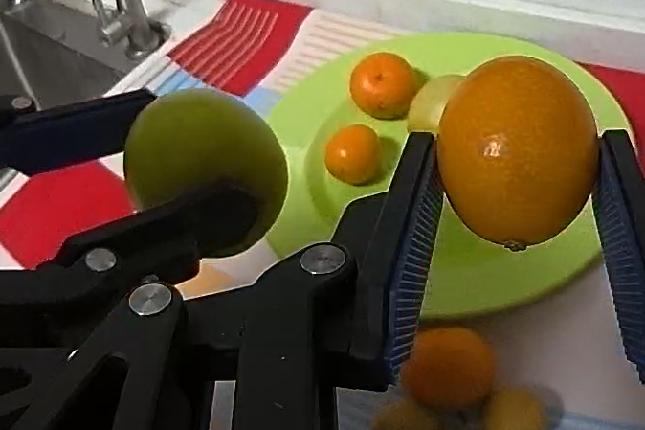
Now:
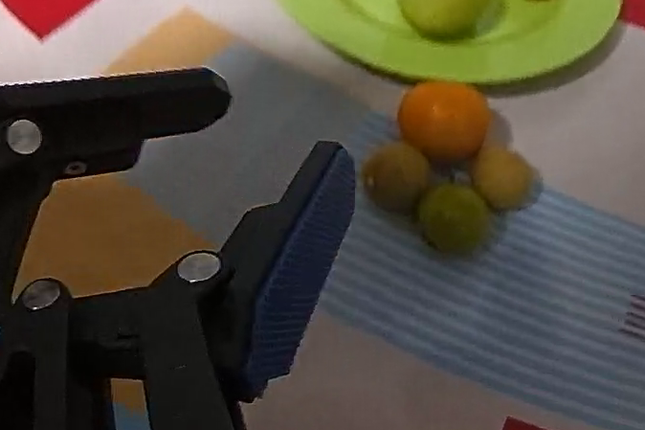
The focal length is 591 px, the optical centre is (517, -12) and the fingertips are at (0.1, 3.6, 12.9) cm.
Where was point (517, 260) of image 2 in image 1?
out of view
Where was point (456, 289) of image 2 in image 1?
out of view
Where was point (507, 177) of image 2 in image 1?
[522, 416]
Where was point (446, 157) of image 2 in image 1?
[454, 407]
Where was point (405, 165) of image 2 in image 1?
[410, 427]
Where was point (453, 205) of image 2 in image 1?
out of view
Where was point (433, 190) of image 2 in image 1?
out of view
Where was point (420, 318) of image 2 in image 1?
out of view
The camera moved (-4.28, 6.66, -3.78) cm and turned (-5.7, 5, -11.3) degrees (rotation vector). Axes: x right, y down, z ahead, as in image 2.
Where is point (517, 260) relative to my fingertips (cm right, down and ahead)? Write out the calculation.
Same point in image 1: out of view, so can't triangulate
Estimated depth ~ 22.5 cm
Right of the camera ~ 0.0 cm
Down from the camera ~ 11.2 cm
Offset = (right, down, depth) - fingertips = (0.0, 11.2, 22.5) - (0.1, 3.6, 12.9) = (-0.1, 7.6, 9.6) cm
Would the fingertips close on that exact spot? no
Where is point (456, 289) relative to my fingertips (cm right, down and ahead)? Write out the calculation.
Same point in image 1: out of view, so can't triangulate
Estimated depth ~ 20.8 cm
Right of the camera ~ -2.4 cm
Down from the camera ~ 11.7 cm
Offset = (right, down, depth) - fingertips = (-2.4, 11.7, 20.8) - (0.1, 3.6, 12.9) = (-2.5, 8.1, 7.9) cm
Would the fingertips close on that exact spot? no
